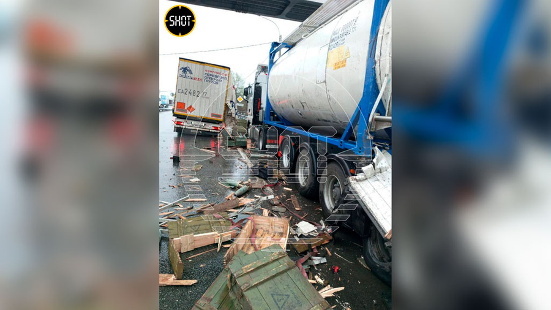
Quick check: width of the truck wheel at (378,256)? Report lengths in m.
~0.34 metres
